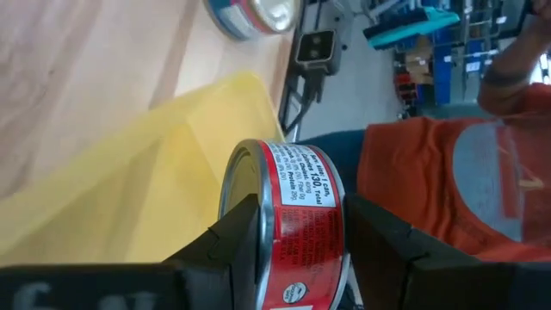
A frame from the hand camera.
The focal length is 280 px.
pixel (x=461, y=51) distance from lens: 3989 mm
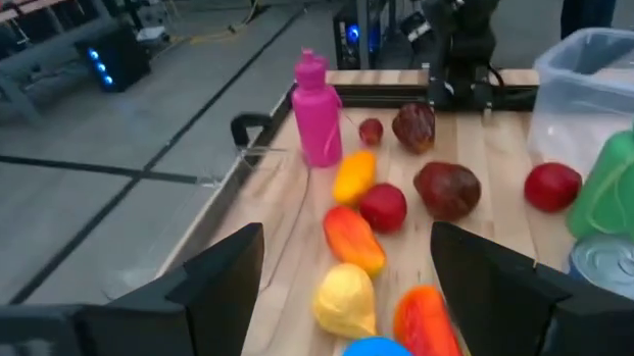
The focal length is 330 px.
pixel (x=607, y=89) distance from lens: 399 mm
